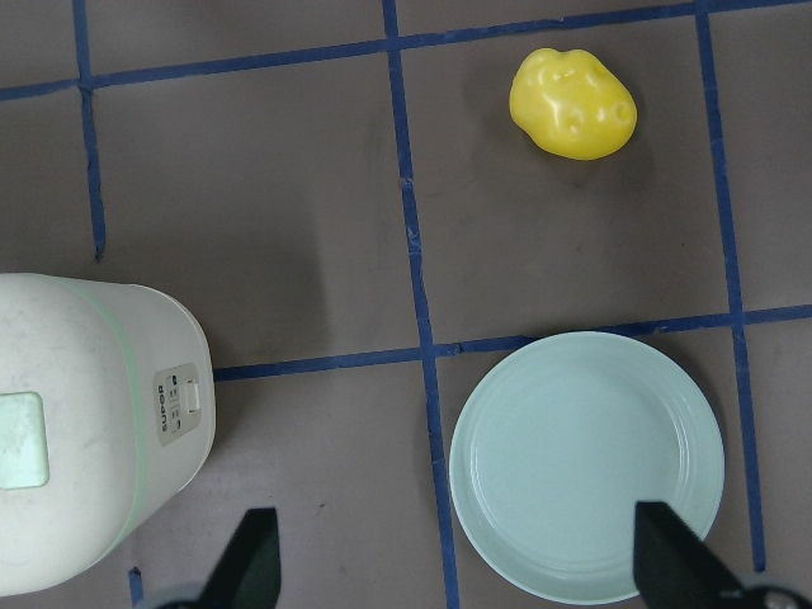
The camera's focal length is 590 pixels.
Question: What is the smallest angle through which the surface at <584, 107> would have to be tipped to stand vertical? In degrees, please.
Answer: 82

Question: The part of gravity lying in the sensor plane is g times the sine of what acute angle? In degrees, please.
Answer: 2

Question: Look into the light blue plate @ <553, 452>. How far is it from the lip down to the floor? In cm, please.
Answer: 1.4

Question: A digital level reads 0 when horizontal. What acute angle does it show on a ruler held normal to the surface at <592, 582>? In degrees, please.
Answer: 61

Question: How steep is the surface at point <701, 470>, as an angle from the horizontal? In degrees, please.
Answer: 21

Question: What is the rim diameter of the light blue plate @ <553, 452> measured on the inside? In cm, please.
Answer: 18.9

